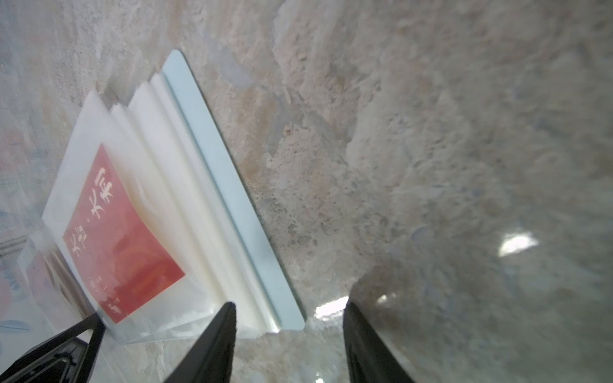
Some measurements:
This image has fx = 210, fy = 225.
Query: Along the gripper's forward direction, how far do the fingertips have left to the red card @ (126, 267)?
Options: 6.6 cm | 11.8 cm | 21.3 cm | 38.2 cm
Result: 6.6 cm
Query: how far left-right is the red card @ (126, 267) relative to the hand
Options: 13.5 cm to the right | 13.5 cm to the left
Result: 13.5 cm to the left
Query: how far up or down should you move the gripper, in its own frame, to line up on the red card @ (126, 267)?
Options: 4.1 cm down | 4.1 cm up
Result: 4.1 cm down
